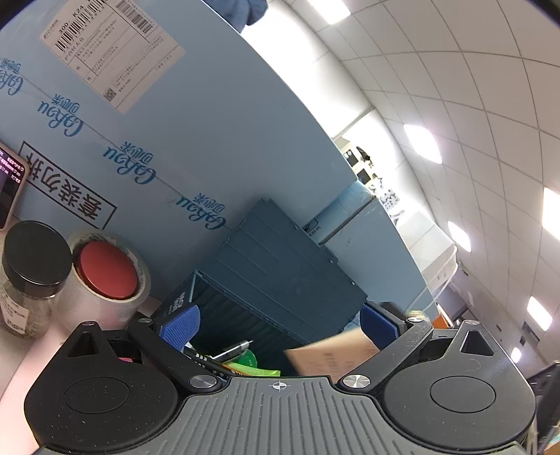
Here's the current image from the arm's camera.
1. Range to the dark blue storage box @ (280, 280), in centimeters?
27.4
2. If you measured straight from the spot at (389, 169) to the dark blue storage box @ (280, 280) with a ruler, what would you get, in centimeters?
450.5
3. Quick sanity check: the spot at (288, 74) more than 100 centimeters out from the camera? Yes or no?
yes
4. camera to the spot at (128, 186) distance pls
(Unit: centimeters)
20.5
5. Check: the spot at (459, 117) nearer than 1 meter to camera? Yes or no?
no
